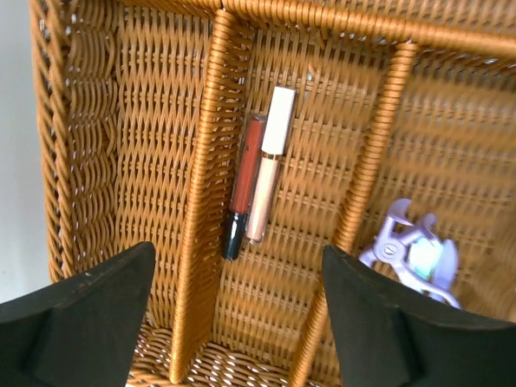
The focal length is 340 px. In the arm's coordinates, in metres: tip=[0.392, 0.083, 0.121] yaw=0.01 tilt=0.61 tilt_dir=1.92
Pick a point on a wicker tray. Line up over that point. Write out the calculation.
Wicker tray: pixel (413, 87)
Spot straight below the gripper: (269, 199)
Gap right in the image: about 0.081 m
Gap up in the image: about 0.070 m
Image right, in the arm's axes = (cos(yaw), sin(yaw)) = (cos(0.01), sin(0.01)) = (1.000, 0.010)
Image up, in the arm's axes = (-sin(yaw), cos(yaw)) = (-0.010, 1.000)
Move = gap right * image right + gap up * image up = 0.081 * (1.000, 0.010) + 0.070 * (-0.010, 1.000) = (0.080, 0.071) m
Goal = tip + move = (0.392, 0.083) + (0.080, 0.071) = (0.472, 0.154) m
Length of the move = sqrt(0.080^2 + 0.071^2) = 0.107 m
Lined up to begin with (within 0.02 m)? 0.107 >= 0.02, so no
